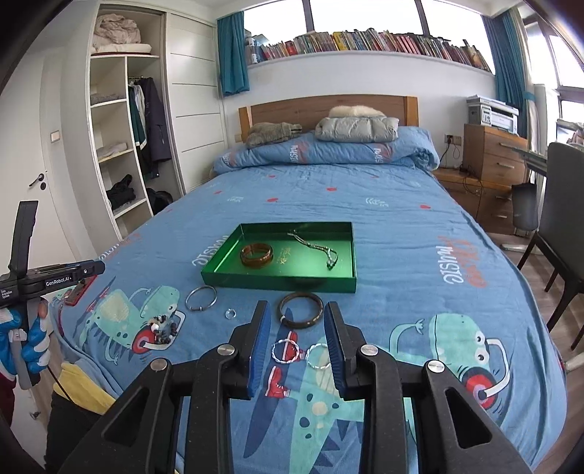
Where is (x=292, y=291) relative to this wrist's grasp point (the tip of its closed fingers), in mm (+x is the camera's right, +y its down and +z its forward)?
(-10, 40, 271)

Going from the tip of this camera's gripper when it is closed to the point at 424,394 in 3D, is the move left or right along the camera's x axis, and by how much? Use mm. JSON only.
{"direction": "right", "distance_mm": 39}

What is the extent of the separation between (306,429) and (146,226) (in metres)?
0.967

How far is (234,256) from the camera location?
0.521 meters

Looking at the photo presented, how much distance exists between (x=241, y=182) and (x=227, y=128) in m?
1.196

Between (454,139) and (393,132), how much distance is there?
820mm

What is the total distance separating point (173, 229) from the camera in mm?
735

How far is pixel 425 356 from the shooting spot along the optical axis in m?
0.253

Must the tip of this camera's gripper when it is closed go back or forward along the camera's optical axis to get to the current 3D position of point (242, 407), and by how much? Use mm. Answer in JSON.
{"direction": "forward", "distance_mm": 99}

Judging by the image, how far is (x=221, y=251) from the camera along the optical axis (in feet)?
1.647

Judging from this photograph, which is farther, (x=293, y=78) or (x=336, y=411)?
(x=293, y=78)

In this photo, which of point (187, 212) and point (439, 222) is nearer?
point (439, 222)

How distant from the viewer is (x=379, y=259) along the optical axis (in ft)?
1.509

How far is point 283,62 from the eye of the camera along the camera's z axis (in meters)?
1.487

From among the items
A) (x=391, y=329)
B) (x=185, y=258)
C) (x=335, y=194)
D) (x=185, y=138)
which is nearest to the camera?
(x=391, y=329)

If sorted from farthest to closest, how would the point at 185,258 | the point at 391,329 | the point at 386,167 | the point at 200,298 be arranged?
the point at 386,167
the point at 185,258
the point at 200,298
the point at 391,329

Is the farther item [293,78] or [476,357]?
[293,78]

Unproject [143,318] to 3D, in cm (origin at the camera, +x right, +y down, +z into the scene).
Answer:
(-32.0, 14.6, 37.3)

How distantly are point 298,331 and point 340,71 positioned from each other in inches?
78.19

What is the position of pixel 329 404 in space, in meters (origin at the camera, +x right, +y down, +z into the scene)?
(0.039, 0.190, 0.225)

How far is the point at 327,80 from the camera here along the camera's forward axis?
1.500m

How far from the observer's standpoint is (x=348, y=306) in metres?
0.358

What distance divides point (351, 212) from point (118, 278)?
2.470ft

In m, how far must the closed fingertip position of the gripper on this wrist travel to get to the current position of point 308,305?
0.248

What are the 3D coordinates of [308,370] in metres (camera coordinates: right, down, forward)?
(0.015, 0.164, 0.271)

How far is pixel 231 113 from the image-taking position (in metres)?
1.859

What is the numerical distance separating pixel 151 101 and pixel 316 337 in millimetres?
1823
